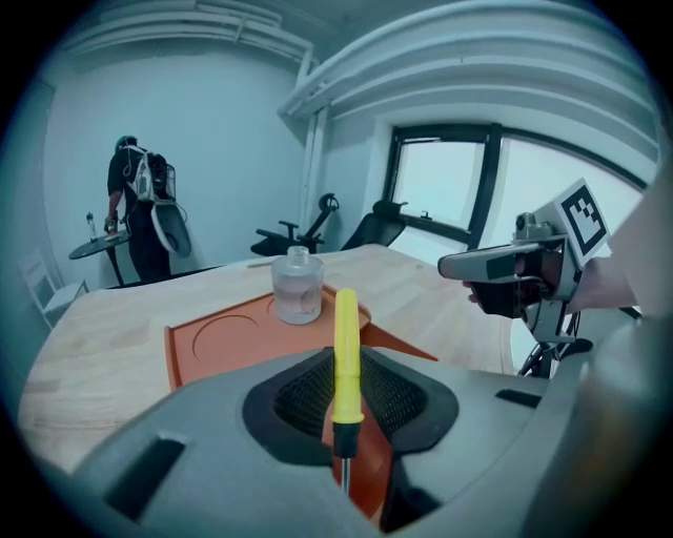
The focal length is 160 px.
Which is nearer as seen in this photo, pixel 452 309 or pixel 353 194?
pixel 452 309

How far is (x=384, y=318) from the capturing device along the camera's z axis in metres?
0.33

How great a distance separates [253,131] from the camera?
50.74 inches

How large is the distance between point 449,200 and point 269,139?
196.2 centimetres

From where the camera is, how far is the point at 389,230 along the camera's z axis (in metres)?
1.08

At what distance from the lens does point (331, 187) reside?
163.0cm

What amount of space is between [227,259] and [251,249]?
630 mm

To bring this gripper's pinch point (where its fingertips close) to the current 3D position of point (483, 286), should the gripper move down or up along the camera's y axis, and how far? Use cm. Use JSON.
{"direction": "up", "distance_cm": 3.5}

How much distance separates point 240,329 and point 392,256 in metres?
0.72

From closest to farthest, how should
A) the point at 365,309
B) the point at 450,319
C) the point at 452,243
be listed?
1. the point at 365,309
2. the point at 450,319
3. the point at 452,243

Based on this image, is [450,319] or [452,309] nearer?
[450,319]

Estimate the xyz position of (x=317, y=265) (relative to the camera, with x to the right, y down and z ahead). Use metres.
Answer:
(-0.029, -0.005, 0.192)

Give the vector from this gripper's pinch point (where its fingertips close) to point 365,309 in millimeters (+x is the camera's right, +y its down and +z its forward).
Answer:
(29, 6, 120)

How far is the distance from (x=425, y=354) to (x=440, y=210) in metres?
1.37

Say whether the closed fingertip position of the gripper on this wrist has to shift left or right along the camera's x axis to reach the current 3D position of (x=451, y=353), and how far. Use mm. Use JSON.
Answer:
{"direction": "right", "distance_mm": 209}

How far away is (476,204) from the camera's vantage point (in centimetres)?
88.1

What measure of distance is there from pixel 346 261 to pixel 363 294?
23.8 cm

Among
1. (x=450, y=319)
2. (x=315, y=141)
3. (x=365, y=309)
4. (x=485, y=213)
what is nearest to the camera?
(x=365, y=309)

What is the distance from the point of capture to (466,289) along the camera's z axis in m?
0.52

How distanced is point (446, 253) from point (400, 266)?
82.3 cm

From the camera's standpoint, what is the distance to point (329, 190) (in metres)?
1.67

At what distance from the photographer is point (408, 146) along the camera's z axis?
121.6cm

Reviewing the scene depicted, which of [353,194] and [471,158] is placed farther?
[353,194]

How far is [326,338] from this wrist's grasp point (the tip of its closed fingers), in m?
0.08

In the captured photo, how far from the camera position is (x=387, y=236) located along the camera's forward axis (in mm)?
1067

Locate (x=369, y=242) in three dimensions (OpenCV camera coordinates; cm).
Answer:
(21.7, -20.3, 116.6)

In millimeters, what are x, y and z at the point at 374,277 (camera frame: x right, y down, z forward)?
(113, 29, 514)
